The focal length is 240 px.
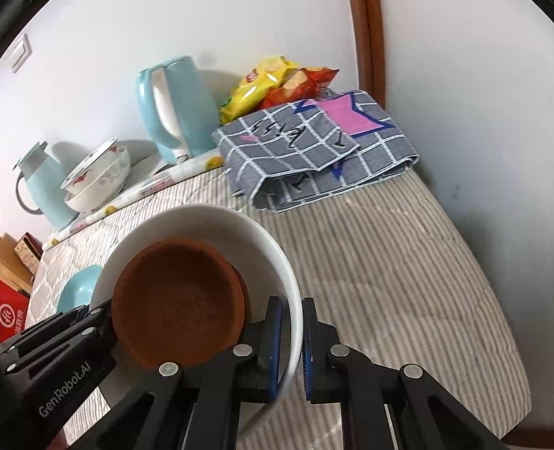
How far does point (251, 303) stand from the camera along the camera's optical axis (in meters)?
0.117

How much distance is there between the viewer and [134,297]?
107mm

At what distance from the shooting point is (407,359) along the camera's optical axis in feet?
0.542

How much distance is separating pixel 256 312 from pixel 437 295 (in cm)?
19.4

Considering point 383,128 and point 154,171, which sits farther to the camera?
point 154,171

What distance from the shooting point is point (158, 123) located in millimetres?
310

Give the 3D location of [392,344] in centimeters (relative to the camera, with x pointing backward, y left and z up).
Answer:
(-17.9, -10.5, -10.8)

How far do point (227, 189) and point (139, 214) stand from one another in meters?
0.178

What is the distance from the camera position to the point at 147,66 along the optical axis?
383mm

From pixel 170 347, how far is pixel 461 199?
487mm

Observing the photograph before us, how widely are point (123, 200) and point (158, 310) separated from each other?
0.385 metres

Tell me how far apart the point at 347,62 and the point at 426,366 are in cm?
62.1

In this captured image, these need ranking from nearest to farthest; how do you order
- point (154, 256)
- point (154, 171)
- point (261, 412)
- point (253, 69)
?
point (261, 412) → point (154, 256) → point (253, 69) → point (154, 171)

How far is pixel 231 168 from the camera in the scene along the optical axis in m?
0.315

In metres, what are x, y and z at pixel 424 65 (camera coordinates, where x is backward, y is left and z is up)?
(-0.304, -0.264, 0.307)

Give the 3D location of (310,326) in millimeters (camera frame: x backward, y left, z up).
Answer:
(-84, -13, -39)

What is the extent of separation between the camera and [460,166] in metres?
0.325

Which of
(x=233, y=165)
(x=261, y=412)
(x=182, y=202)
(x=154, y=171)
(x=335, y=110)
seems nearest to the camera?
(x=261, y=412)

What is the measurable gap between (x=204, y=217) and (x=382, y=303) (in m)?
0.182

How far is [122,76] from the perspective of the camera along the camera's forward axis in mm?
379

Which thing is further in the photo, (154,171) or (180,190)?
(154,171)

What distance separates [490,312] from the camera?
6.42 inches

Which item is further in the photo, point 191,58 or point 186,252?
point 191,58
